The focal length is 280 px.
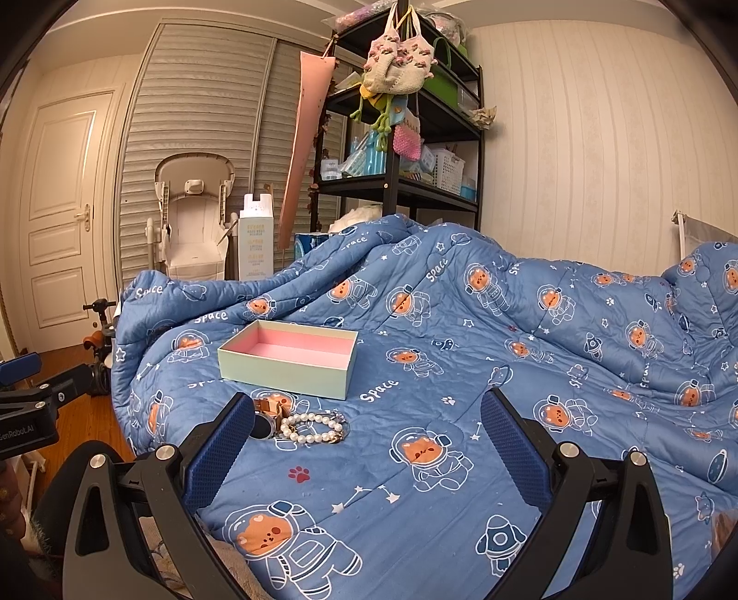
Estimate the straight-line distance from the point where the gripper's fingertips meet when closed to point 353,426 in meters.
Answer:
0.227

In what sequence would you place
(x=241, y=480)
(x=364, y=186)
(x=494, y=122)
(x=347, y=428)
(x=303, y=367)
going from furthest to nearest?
(x=494, y=122), (x=364, y=186), (x=303, y=367), (x=347, y=428), (x=241, y=480)

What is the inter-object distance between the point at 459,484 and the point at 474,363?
297 millimetres

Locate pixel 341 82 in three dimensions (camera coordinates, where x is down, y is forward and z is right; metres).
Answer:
(-1.098, 1.026, -0.131)

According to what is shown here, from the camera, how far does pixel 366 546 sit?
169 mm

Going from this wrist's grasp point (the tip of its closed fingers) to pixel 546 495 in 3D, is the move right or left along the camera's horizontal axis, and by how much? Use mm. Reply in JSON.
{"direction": "right", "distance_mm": 49}

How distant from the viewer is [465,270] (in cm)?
65.1

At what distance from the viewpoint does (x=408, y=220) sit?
3.204ft

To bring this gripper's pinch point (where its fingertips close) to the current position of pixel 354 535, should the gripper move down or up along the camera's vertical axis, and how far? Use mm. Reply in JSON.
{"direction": "down", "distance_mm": 148}

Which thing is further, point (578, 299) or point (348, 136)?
point (348, 136)

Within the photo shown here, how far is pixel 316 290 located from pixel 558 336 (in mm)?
585

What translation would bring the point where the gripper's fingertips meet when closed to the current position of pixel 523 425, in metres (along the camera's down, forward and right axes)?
(0.002, -0.049, 0.051)

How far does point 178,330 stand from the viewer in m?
0.463

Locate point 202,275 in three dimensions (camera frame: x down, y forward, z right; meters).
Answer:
(-0.185, 1.284, -0.862)

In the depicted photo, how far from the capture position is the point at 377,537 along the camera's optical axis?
179 millimetres

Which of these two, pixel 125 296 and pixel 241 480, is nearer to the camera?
pixel 241 480

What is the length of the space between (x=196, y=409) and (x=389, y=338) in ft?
1.363

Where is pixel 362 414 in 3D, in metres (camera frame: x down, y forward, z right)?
(0.135, 0.354, -0.008)

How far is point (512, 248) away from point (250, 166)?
65.16 inches

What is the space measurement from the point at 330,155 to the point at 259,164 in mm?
665

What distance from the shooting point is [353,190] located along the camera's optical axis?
1.116m

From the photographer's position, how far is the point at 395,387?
425mm

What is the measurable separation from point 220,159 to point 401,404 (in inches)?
64.01

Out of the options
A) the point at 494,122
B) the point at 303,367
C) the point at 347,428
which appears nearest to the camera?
the point at 347,428

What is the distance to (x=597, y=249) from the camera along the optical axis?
103.4 cm

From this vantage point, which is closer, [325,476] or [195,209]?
[325,476]

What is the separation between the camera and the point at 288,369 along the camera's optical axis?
1.230 feet
